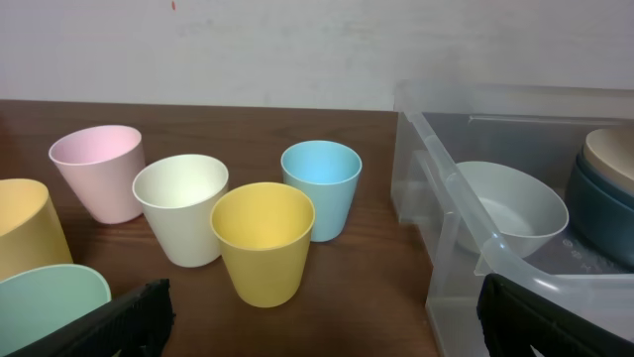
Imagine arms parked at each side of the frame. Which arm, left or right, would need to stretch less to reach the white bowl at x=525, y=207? right
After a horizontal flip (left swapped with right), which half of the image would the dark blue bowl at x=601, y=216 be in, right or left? left
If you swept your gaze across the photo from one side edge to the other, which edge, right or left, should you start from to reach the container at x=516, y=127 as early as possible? right
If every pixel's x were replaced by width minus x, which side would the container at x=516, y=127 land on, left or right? left
